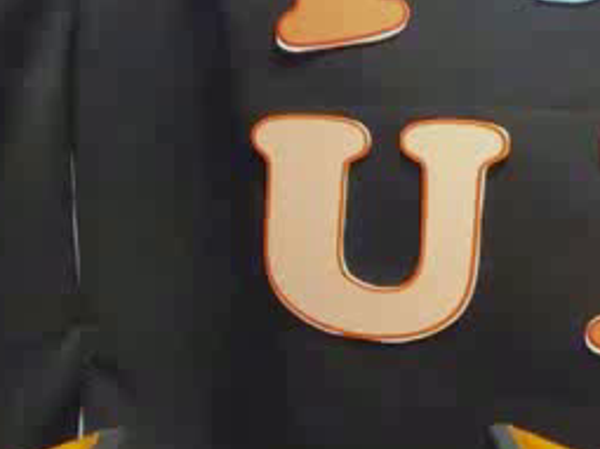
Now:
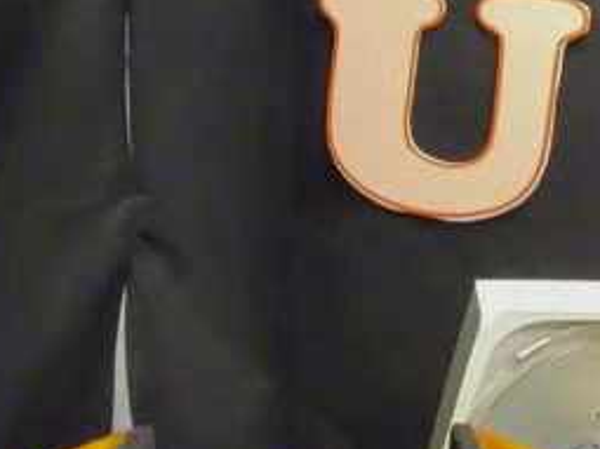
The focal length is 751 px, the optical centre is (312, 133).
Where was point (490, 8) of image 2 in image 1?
[413, 137]
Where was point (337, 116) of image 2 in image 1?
[274, 247]
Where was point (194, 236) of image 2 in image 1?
[144, 360]
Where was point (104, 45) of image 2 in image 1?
[50, 179]
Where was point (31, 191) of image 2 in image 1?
out of view
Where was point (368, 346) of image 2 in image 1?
out of view
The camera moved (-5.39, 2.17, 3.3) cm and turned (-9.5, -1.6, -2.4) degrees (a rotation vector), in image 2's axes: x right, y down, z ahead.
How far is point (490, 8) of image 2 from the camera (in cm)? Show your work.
In image 1: (413, 137)
Lens distortion: too large to triangulate
Depth ≈ 77.9 cm
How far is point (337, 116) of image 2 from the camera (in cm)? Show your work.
In image 1: (274, 247)
Lens distortion: too large to triangulate
Depth ≈ 84.7 cm
